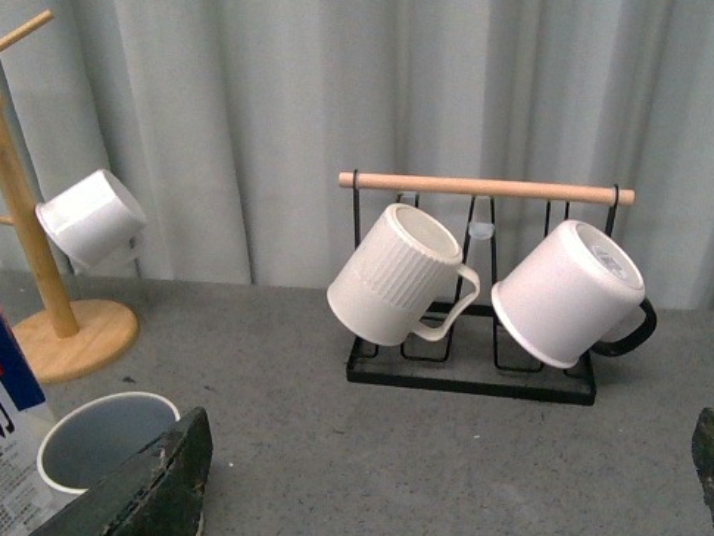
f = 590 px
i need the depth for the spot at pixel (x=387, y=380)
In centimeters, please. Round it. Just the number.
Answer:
54
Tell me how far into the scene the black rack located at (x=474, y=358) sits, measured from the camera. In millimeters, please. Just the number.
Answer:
563
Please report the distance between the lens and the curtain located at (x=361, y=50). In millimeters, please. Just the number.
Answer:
563
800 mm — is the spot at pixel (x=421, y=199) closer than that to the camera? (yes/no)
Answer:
yes
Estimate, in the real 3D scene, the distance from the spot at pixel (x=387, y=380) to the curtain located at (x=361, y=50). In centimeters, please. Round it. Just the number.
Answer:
31
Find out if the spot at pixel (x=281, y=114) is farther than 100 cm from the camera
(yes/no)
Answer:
no
